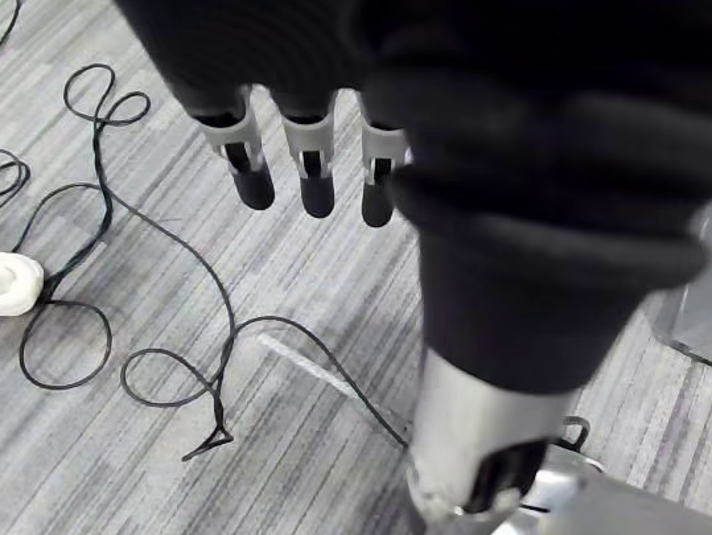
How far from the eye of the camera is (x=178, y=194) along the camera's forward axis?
737mm

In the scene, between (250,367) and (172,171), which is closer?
(250,367)

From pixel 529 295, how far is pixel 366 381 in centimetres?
49.6

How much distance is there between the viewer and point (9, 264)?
2.131 ft

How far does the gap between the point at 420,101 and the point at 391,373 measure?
522 millimetres

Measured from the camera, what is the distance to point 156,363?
592 millimetres

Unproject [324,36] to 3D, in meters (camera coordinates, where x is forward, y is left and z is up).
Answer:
(0.053, 0.004, 0.029)

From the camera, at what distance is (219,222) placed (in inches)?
27.51

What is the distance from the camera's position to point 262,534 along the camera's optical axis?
47.0cm

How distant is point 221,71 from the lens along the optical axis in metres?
0.066

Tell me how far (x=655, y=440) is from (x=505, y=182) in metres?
0.572

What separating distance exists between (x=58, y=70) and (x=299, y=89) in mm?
1159

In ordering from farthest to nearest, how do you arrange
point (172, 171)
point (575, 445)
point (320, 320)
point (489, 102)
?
point (172, 171)
point (320, 320)
point (575, 445)
point (489, 102)

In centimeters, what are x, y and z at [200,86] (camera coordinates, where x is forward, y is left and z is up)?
(7.4, 2.8, 3.2)

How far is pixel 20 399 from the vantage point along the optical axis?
59.1cm

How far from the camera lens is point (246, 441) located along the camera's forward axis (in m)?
0.523

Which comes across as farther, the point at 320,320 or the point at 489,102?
the point at 320,320

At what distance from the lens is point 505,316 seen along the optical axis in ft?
0.245

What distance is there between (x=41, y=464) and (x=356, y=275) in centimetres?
51.1

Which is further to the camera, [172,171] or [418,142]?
[172,171]

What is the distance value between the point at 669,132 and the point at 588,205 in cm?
1.3

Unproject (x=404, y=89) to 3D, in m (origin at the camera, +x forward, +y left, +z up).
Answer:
(0.049, -0.006, 0.021)

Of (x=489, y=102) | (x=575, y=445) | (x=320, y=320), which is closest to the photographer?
(x=489, y=102)
